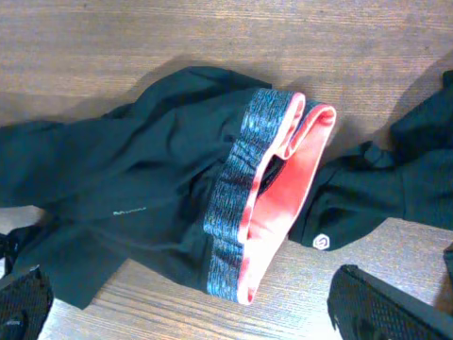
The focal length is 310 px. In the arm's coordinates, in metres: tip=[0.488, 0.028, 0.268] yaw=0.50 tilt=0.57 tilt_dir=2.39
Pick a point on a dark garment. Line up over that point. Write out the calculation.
Dark garment: at (423, 183)
Where the gripper would land: (235, 224)
Gap right in the picture ≈ 0.180 m
Gap up in the picture ≈ 0.043 m
Picture right, in the arm's axes = (cos(yaw), sin(yaw)) = (cos(0.50), sin(0.50)) = (0.878, 0.479)
Picture up, in the arm's axes = (-sin(yaw), cos(yaw)) = (-0.479, 0.878)
Move = gap right × picture right + gap up × picture up = 0.180 × (0.878, 0.479) + 0.043 × (-0.479, 0.878) = (0.137, 0.124) m
Goal = tip + move = (0.488, 0.028) + (0.137, 0.124) = (0.625, 0.152) m
Length of the move = √(0.137² + 0.124²) = 0.185 m
Lined up already (within 0.02 m)? 0.185 ≥ 0.02, so no
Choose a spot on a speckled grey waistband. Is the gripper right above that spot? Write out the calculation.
Speckled grey waistband: at (268, 105)
Where the gripper would land: (235, 224)
Gap right in the picture ≈ 0.036 m
Gap up in the picture ≈ 0.115 m
Picture right, in the arm's axes = (cos(yaw), sin(yaw)) = (cos(0.50), sin(0.50)) = (0.878, 0.479)
Picture up, in the arm's axes = (-sin(yaw), cos(yaw)) = (-0.479, 0.878)
Move = gap right × picture right + gap up × picture up = 0.036 × (0.878, 0.479) + 0.115 × (-0.479, 0.878) = (-0.023, 0.118) m
Goal = tip + move = (0.488, 0.028) + (-0.023, 0.118) = (0.465, 0.146) m
Length of the move = √((-0.023)² + 0.118²) = 0.120 m
Lined up (within 0.02 m)? 0.120 ≥ 0.02, so no
